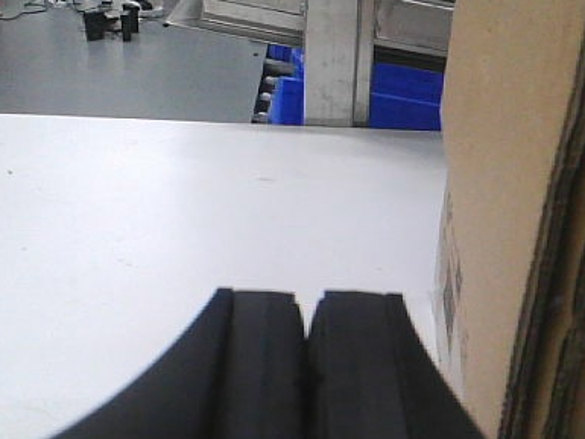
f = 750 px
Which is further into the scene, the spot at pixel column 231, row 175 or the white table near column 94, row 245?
The spot at pixel column 231, row 175
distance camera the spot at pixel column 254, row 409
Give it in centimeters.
8.5 centimeters
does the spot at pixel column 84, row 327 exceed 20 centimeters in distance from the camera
Yes
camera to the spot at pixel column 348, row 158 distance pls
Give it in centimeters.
63.9 centimeters
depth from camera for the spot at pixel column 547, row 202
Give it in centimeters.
14.5 centimeters
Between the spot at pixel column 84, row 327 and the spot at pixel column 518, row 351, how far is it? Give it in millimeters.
306 millimeters
